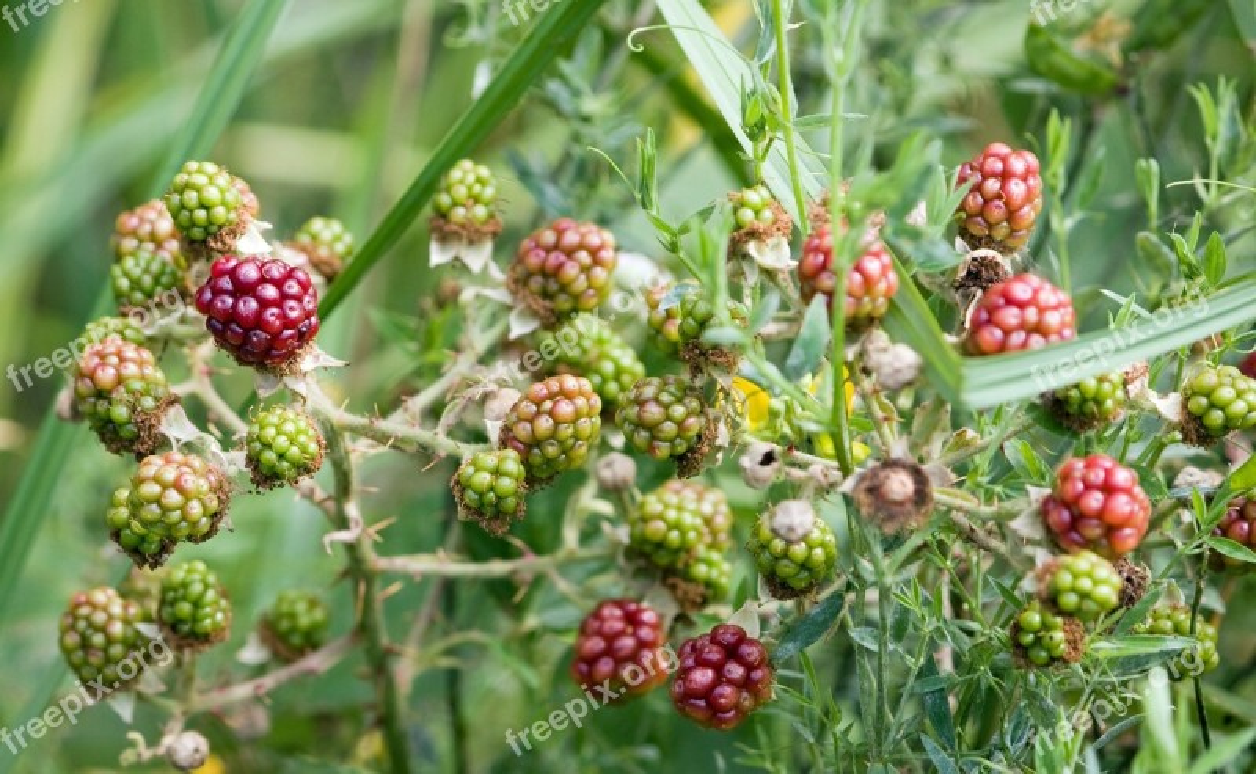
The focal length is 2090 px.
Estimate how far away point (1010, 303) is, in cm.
26.3
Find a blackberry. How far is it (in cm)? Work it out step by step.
Pixel: (259, 311)
Endpoints: (211, 273), (306, 347)
Apparent span = sqrt((306 - 211)**2 + (347 - 273)**2) = 120 px
Actual span ~ 1.7 cm
Distance = focal length * actual span / apparent span = 2090 * 1.7 / 120 = 29.6 cm
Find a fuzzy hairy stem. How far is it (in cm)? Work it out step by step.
Pixel: (485, 567)
Endpoints: (376, 570), (614, 554)
Apparent span = sqrt((614 - 376)**2 + (570 - 554)**2) = 239 px
Actual span ~ 3.7 cm
Distance = focal length * actual span / apparent span = 2090 * 3.7 / 239 = 32.4 cm
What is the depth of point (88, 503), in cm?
44.0
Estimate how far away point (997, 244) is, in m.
0.289
